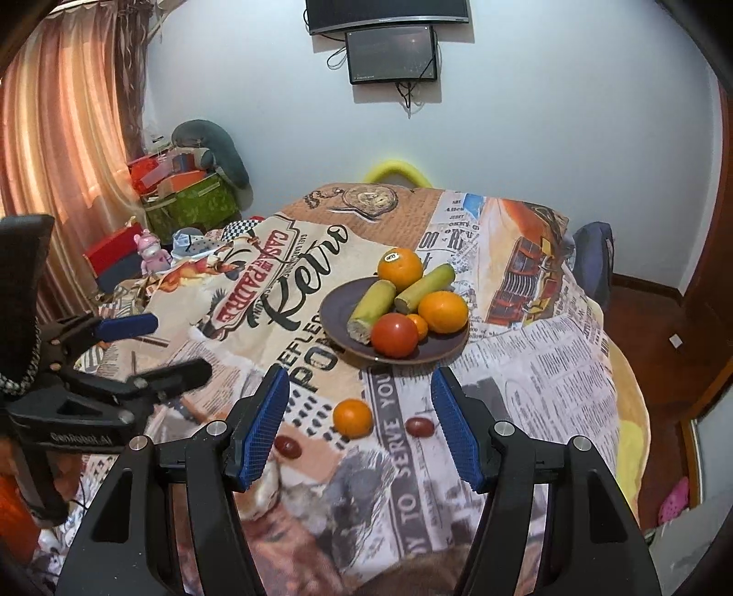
open gripper how much for the red tomato? Roughly is fine. Reply in plain English. Somewhere near 5 cm.
Where along the depth axis is the cloth, counting from the camera? Roughly is fine. Reply in plain English. Looks like 28 cm.
how far away is the small mandarin from the camera in this shot
Roughly is fine. Reply in plain English. Depth: 32 cm.
The dark purple-brown plate vs the red tomato, which is nearer the lens? Reply in plain English. Should be the red tomato.
how far between the dark purple-brown plate near (339, 317) and the red tomato near (394, 335)
Roughly is fine. Reply in plain English. 10 cm or so.
